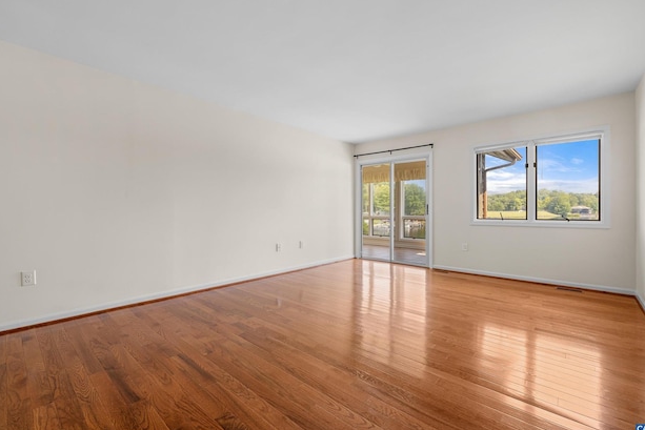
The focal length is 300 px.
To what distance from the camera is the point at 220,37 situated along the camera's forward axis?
2.57 meters

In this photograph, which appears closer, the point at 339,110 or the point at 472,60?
the point at 472,60

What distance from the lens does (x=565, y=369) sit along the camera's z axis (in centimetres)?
202

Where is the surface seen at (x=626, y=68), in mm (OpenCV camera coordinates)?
(3120, -1499, 3052)

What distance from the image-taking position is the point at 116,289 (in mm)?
3327

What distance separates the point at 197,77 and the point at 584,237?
5.27m

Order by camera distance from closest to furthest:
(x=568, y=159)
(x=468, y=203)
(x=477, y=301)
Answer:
1. (x=477, y=301)
2. (x=568, y=159)
3. (x=468, y=203)

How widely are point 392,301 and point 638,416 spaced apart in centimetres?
216

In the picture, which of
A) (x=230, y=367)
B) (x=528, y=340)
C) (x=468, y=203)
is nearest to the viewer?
(x=230, y=367)

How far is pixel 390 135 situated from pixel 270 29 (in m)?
3.75

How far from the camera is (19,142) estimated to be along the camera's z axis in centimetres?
275

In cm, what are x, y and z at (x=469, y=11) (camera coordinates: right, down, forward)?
(107, -148, 217)

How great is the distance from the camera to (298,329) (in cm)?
274

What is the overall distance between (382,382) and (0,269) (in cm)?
331

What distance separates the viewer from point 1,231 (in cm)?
267

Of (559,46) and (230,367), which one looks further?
(559,46)

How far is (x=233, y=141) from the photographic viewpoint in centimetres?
441

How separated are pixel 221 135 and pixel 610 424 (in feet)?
14.9

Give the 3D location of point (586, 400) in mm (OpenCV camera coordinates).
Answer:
(1493, 1046, 1697)

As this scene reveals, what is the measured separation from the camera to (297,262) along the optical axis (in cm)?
537

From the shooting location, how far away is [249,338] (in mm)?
2568

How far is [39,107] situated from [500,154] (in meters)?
5.84

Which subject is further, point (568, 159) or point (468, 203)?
point (468, 203)
